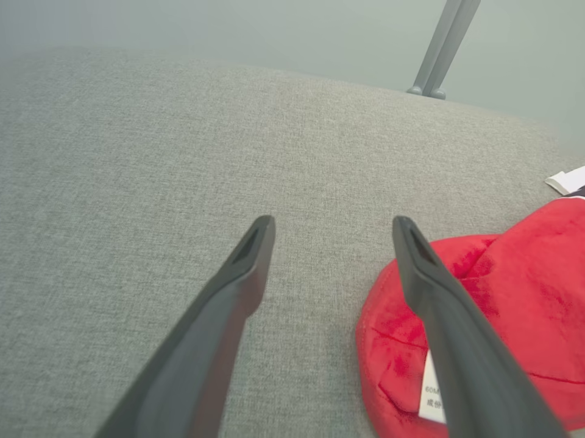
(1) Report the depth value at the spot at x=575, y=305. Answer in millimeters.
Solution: approximately 135 mm
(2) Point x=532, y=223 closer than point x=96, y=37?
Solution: yep
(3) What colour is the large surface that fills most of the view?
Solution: The large surface is grey.
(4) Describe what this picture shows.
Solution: Two dark gripper fingers reach over a grey, fabric-like surface, with a red cloth item bearing a white tag on the right and a pale background with a grey post at the top.
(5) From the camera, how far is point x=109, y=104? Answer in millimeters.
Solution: approximately 253 mm
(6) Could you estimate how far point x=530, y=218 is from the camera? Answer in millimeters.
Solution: approximately 170 mm
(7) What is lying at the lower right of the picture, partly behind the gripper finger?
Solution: A red fabric item
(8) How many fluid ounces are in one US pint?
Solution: 16 fluid ounces
